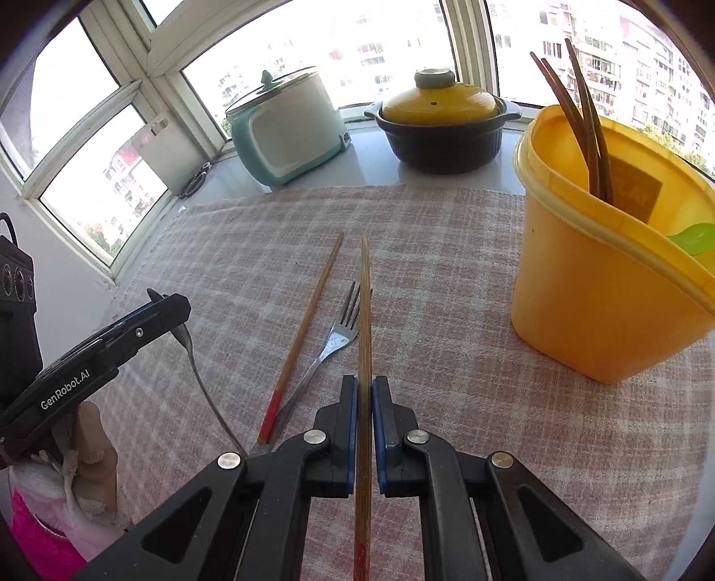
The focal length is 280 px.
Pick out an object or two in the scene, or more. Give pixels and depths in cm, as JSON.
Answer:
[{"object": "chopstick", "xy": [365, 313], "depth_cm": 14.2}]

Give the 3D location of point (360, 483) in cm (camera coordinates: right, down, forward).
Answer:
(0.0, 6.7, 9.1)

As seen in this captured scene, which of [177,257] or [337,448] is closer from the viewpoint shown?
[337,448]

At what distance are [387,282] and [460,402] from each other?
0.119m

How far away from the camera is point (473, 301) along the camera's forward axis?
0.208 metres

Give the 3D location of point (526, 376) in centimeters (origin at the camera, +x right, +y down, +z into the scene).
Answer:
(11.9, 4.7, 16.7)

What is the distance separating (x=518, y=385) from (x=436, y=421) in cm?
6.4

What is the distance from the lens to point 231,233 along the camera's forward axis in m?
0.366

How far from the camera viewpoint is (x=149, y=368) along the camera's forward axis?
289mm

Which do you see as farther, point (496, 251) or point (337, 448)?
point (496, 251)

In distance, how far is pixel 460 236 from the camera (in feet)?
0.797

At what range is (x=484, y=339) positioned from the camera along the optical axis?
0.191 m

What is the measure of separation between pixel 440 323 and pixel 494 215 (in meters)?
0.135

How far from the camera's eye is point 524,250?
0.424ft

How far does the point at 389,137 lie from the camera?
287mm

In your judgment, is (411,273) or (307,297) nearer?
(411,273)

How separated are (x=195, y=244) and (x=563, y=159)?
490mm

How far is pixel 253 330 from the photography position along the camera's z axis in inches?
10.27
